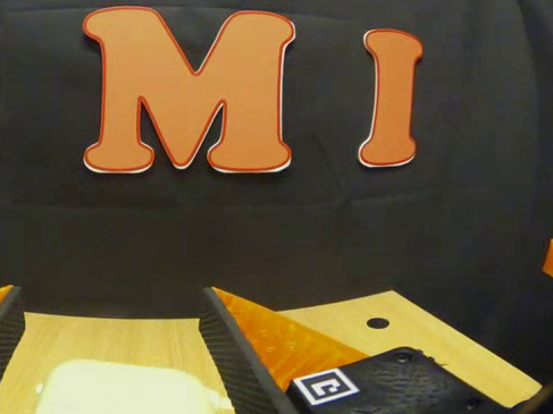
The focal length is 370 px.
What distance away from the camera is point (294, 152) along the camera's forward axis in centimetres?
68.1

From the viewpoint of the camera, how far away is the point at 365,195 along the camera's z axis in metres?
0.76

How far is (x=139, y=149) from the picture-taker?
57.9 centimetres

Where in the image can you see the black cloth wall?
[126,228]

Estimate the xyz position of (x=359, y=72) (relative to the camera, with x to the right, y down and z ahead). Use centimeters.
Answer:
(18.1, -27.5, 65.8)

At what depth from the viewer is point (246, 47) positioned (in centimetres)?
58.5

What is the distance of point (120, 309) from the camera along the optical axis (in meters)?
0.73

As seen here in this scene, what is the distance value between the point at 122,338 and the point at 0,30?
77.2cm

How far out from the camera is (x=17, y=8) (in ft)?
1.38

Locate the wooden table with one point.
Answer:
[433,329]

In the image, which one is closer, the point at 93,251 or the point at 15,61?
the point at 15,61

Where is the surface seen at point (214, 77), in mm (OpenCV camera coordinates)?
(-98, -252, 586)

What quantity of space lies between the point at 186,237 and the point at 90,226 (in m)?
0.19

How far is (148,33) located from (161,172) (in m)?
0.28

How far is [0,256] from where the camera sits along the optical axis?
579mm

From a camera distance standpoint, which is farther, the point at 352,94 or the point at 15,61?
the point at 352,94

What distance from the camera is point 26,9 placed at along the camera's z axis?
42.8 centimetres

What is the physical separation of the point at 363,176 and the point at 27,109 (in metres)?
0.67

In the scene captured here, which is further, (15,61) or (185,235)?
(185,235)
